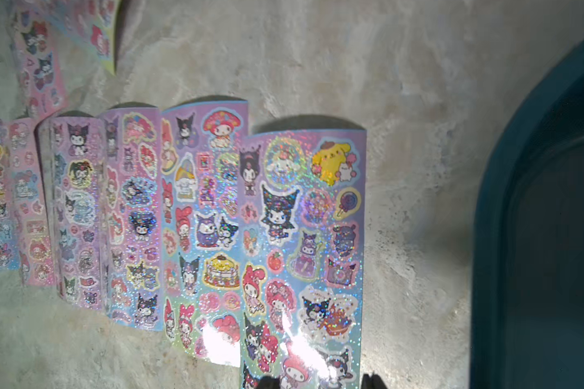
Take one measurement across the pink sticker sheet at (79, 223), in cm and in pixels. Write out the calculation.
True span ~ 17.0 cm
Edges: (76, 116), (82, 307)
Apparent span = sqrt((82 - 76)**2 + (307 - 116)**2) = 191 px
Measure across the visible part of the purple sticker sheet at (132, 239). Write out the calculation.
True span ~ 17.0 cm
Edges: (130, 108), (134, 326)
Apparent span = sqrt((134 - 130)**2 + (326 - 108)**2) = 218 px
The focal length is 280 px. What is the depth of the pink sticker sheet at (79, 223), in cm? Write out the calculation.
Depth = focal length * true span / apparent span = 280 * 17.0 / 191 = 24.9 cm
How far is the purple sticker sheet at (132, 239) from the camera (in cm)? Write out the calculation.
Depth = focal length * true span / apparent span = 280 * 17.0 / 218 = 21.8 cm
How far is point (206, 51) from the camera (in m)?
0.183
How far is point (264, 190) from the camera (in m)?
0.175
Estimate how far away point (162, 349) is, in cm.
23.3
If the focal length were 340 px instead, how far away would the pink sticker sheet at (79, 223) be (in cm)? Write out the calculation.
Depth = focal length * true span / apparent span = 340 * 17.0 / 191 = 30.3 cm
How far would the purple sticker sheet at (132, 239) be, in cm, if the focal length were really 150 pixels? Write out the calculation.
Depth = focal length * true span / apparent span = 150 * 17.0 / 218 = 11.7 cm
